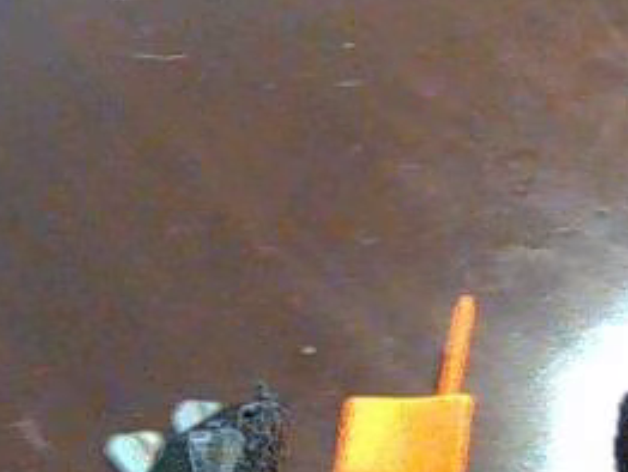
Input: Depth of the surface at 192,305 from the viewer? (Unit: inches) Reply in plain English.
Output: Estimated at 6.9 inches.
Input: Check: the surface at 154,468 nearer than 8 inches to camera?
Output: Yes.
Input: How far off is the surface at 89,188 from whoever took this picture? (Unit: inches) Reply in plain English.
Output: The depth is 7.8 inches.
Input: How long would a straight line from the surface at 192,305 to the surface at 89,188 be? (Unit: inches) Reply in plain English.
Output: Estimated: 1.5 inches.
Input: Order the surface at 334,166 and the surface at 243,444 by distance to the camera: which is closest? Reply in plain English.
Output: The surface at 243,444 is nearer.
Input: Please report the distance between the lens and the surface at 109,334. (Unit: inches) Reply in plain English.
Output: It's 6.9 inches away.
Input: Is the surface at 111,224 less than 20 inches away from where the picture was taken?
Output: Yes.
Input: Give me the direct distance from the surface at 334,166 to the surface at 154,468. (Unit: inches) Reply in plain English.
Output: About 4.4 inches.
